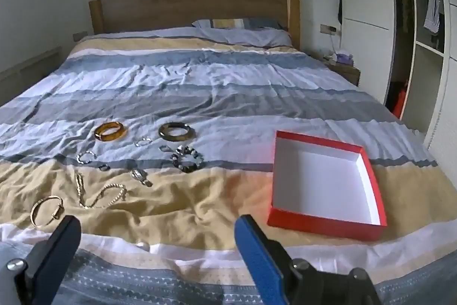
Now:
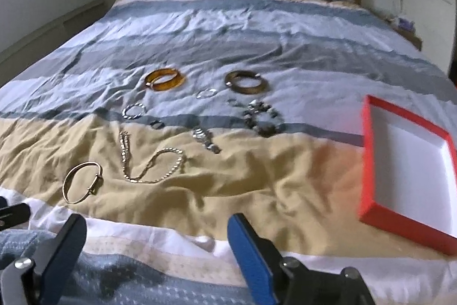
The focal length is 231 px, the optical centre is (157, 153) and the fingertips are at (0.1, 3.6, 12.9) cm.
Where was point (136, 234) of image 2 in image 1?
[92, 240]
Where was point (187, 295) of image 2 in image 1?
[129, 276]
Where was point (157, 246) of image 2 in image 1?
[107, 248]
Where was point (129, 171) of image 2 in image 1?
[84, 201]
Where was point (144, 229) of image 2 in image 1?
[97, 237]
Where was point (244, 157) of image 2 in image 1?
[170, 188]
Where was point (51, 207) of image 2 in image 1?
[22, 230]
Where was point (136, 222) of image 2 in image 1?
[91, 233]
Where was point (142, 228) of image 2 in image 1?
[95, 237]
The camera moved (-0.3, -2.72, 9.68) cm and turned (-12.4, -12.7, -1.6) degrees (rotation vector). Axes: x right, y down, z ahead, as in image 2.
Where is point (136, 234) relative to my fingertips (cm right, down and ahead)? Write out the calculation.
Same point in image 1: (92, 240)
Lens distortion: too large to triangulate
Depth by eye: about 21.6 cm
Right of the camera: about -2.0 cm
Down from the camera: about 7.9 cm
Offset = (right, down, depth) - fingertips = (-2.0, 7.9, 21.6) - (0.1, 3.6, 12.9) = (-2.1, 4.3, 8.7) cm
Would closing now pinch that exact spot? no
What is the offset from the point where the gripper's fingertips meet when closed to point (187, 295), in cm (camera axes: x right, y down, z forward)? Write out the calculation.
Same point in image 1: (129, 276)
Lens distortion: noticeable, but triangulation still works here
With the camera's turn undone = (129, 276) rotated by (12.4, 12.7, 1.6) degrees = (178, 217)
Parallax in y = 217 - 295 = -78 px
Pixels from centre = 217 - 153 = 64 px
Depth = (focal length * move down - pixels from centre * move ahead) / parallax = (231 * (-2.72) - 64 * 9.68) / (-78) = (-628.32 - 619.52) / (-78) = -1247.84 / (-78) = 16.0 cm
Right of the camera: about 2.4 cm
Down from the camera: about 11.5 cm
Offset = (right, down, depth) - fingertips = (2.4, 11.5, 16.0) - (0.1, 3.6, 12.9) = (2.3, 7.9, 3.1) cm
Would closing now pinch that exact spot? no
